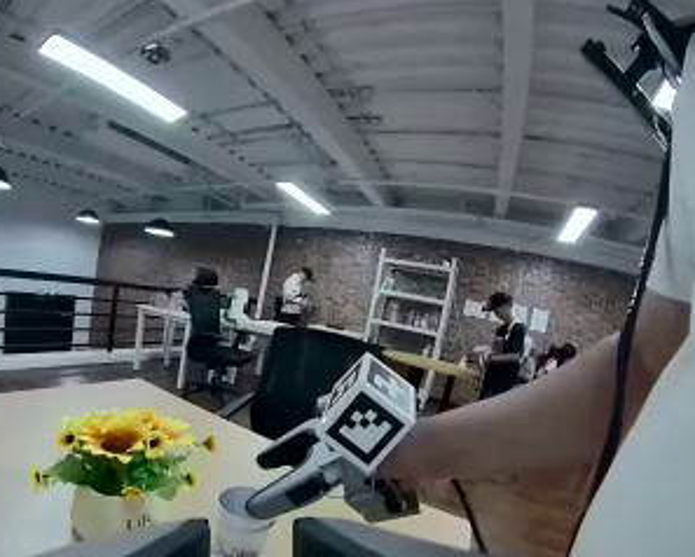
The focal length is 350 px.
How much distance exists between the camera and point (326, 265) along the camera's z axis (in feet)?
16.846

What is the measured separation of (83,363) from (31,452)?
3.343m

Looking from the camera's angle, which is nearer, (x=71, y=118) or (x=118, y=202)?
(x=71, y=118)

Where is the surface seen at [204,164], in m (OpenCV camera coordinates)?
(-1.703, -1.477, 4.144)

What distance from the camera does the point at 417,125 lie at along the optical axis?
10.994ft

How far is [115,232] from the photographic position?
506.9 centimetres

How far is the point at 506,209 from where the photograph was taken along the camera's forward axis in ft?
13.986

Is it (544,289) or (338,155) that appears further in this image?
(544,289)

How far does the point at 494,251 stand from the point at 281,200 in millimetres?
2977

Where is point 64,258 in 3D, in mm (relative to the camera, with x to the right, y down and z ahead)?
(-4546, -495, 4598)

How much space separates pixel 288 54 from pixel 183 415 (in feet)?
8.381

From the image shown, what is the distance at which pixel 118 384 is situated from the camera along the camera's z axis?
843 mm

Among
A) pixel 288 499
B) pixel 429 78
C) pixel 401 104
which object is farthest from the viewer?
pixel 401 104

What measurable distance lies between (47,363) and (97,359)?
1.833 ft

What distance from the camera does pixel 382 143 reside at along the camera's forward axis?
12.505 ft

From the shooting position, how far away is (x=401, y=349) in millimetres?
4682

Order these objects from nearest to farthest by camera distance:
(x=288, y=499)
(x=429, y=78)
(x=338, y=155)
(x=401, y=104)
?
1. (x=288, y=499)
2. (x=429, y=78)
3. (x=401, y=104)
4. (x=338, y=155)

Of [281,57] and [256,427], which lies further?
[281,57]

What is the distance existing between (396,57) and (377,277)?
9.175 feet

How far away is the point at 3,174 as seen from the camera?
284.8cm

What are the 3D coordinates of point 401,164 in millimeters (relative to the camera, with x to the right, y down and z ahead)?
(642, -1303, 4216)

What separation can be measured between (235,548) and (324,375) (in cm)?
109.9

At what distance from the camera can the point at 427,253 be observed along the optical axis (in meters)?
4.911
